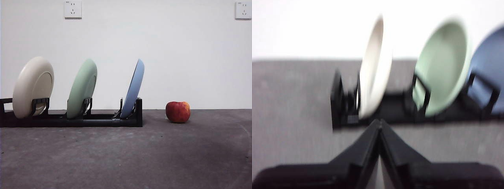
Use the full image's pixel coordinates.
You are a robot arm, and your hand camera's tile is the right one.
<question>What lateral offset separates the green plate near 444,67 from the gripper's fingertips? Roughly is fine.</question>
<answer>right by 143 mm</answer>
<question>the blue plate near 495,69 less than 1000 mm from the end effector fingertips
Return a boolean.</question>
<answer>true</answer>
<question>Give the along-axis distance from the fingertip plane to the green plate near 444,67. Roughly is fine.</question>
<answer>300 mm</answer>
